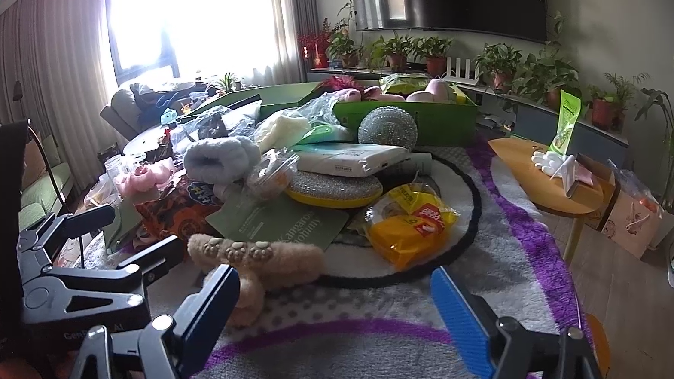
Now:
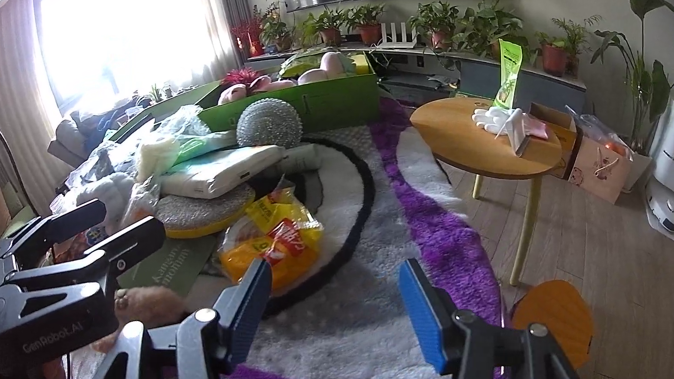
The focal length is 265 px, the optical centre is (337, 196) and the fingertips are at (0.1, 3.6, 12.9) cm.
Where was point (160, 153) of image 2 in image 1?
[295, 129]
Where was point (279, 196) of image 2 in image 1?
[417, 187]
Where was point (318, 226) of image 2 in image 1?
[455, 212]
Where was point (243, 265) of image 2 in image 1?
[397, 234]
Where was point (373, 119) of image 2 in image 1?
[465, 144]
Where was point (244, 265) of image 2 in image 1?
[398, 234]
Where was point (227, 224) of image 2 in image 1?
[369, 202]
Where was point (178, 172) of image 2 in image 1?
[305, 151]
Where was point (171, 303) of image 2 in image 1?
[319, 261]
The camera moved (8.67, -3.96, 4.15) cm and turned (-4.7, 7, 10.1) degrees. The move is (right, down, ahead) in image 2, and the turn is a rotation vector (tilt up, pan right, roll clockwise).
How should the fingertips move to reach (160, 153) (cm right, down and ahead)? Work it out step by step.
Match in image 1: (295, 129)
Lens distortion: too large to triangulate
Depth by eye ≈ 22.3 cm
Right of the camera ≈ -18.1 cm
Down from the camera ≈ -4.4 cm
From the fingertips = (right, down, depth) - fingertips = (-18.1, -4.4, 22.3) - (0.1, 3.6, 12.9) = (-18.2, -8.0, 9.4) cm
Would the fingertips close on that exact spot? no
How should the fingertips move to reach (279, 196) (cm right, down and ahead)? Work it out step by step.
Match in image 1: (417, 187)
Lens distortion: small
Corrected for the turn = (417, 187) rotated by (4.7, -7, -10.1) degrees = (379, 155)
Shift in x = 379 - 279 = 100 px
Pixels from centre = 379 - 337 = 42 px
Depth = (focal length * move right - pixels from centre * move ahead) / shift = (265 * 8.67 - 42 * 4.15) / 100 = (2297.55 - 174.3) / 100 = 2123.25 / 100 = 21.2 cm
Right of the camera = (x - centre x) * depth / focal length = (279 - 337) * 21.2 / 265 = -4.6 cm
Down from the camera = (y - centre y) * depth / focal length = (196 - 196) * 21.2 / 265 = 0.0 cm
From the fingertips = (right, down, depth) - fingertips = (-4.6, 0.0, 21.2) - (0.1, 3.6, 12.9) = (-4.7, -3.6, 8.3) cm
Would the fingertips close on that exact spot? no
